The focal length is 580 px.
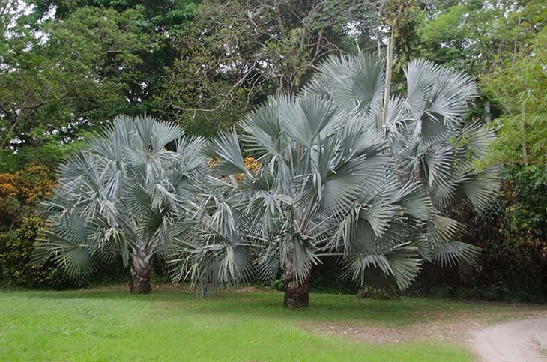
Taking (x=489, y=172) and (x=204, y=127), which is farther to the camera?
(x=204, y=127)

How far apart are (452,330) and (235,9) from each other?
50.0ft

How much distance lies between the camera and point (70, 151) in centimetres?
1764

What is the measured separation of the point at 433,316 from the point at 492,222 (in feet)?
14.6

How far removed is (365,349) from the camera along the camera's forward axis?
793 cm

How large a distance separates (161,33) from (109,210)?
13.8 metres

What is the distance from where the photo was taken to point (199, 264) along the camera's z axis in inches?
417

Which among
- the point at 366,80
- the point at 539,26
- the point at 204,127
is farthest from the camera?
the point at 204,127

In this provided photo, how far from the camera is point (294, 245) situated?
10109 millimetres

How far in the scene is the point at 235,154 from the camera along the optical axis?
36.4ft

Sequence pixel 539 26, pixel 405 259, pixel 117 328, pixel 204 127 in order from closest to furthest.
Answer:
pixel 117 328 < pixel 405 259 < pixel 539 26 < pixel 204 127

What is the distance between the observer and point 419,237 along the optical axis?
35.8 feet

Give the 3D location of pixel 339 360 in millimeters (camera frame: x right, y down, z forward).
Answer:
(819, 2237, 7238)

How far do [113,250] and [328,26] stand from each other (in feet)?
41.6

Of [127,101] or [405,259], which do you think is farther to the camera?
[127,101]

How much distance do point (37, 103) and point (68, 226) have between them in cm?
604

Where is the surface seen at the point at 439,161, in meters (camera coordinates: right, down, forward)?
(3.33, -0.39, 11.62)

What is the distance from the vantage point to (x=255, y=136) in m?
10.7

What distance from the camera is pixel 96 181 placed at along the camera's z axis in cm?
1295

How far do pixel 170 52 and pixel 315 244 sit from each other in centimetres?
1630

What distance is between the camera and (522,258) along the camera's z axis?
1430cm

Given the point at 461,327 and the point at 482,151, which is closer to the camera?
the point at 461,327

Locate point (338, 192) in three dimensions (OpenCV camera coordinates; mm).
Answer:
(1118, 194, 9992)
